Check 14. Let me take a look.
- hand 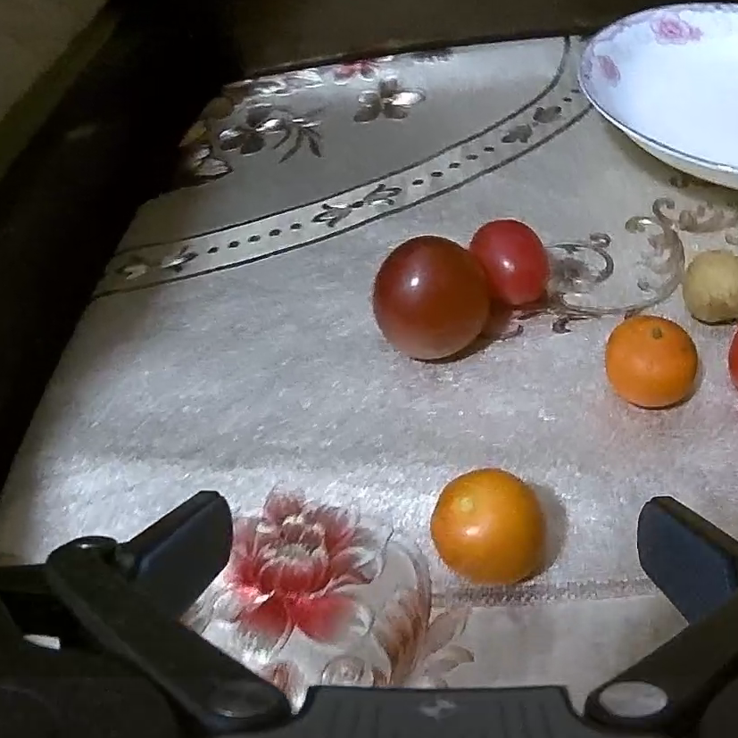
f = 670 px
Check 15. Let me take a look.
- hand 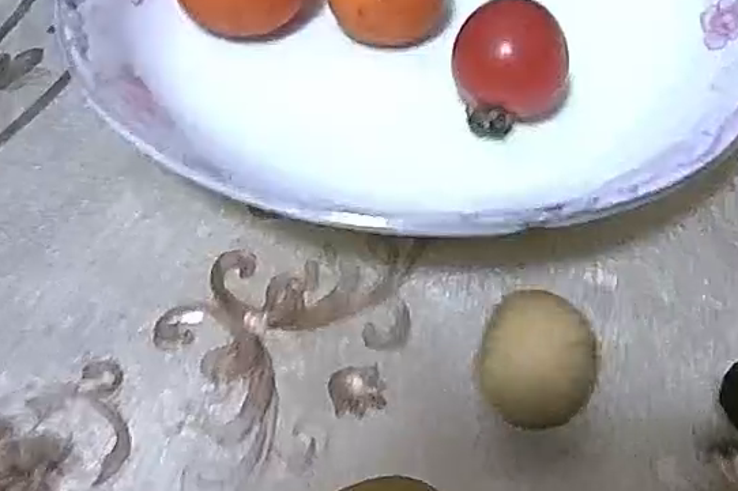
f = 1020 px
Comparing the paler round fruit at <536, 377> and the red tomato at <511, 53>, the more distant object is the red tomato.
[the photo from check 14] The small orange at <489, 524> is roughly 3.1 centimeters across.
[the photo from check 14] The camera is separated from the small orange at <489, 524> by 16.4 centimeters.
